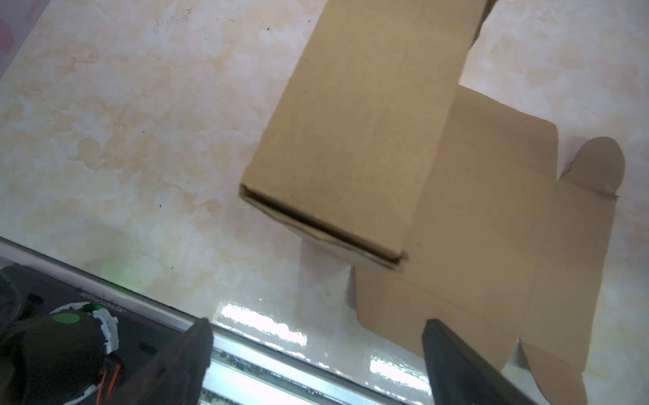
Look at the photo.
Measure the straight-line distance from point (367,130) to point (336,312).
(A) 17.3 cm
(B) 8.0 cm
A
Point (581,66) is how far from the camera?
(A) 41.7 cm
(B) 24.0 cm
B
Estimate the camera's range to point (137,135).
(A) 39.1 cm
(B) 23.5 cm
B
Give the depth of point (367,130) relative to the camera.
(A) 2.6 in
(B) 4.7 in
A
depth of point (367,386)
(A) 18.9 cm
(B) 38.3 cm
A
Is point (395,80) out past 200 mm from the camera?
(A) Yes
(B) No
B
